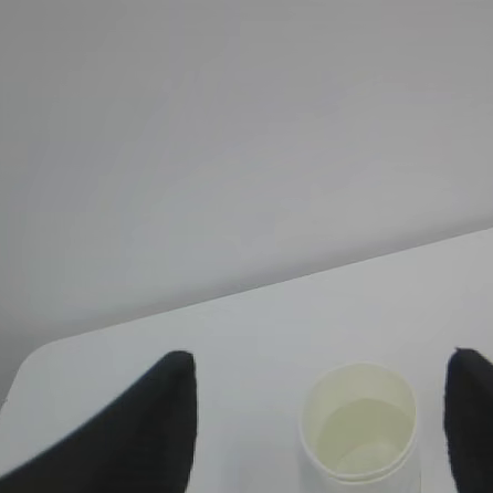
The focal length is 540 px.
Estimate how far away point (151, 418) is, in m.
0.092
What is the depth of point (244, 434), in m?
0.409
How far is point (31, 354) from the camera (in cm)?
55.8
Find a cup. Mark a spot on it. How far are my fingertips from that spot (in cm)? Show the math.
Where the fingertips would meet: at (323, 408), depth ~ 12.0 cm
Cup: at (358, 428), depth ~ 34.4 cm
Forward = object depth - fingertip depth = 34.4 - 12.0 = 22.4 cm
Right of the fingertips ~ 2.7 cm
Down from the fingertips ~ 7.9 cm
Distance = sqrt(forward**2 + right**2 + down**2) = sqrt(22.4**2 + 2.7**2 + 7.9**2) = 23.9 cm
